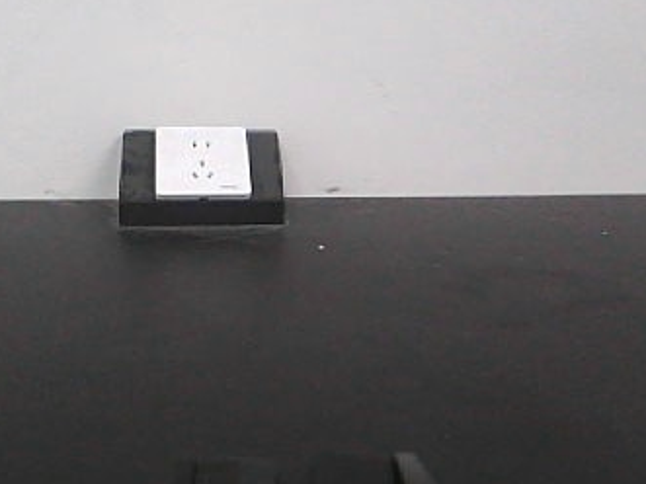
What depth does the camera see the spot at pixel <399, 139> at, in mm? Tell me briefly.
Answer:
Seen from the camera, the spot at pixel <399, 139> lies at a depth of 949 mm.
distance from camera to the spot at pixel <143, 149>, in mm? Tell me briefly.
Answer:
The z-distance from the camera to the spot at pixel <143, 149> is 861 mm.
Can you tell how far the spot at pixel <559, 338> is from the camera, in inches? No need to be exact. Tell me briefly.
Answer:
The spot at pixel <559, 338> appears at a camera distance of 24 in.
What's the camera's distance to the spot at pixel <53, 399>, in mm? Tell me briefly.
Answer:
In camera coordinates, the spot at pixel <53, 399> has a depth of 515 mm.
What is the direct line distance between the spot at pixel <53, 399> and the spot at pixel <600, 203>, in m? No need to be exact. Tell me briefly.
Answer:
Going straight from the spot at pixel <53, 399> to the spot at pixel <600, 203> covers 0.55 m.
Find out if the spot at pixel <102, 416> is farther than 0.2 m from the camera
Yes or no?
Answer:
Yes.
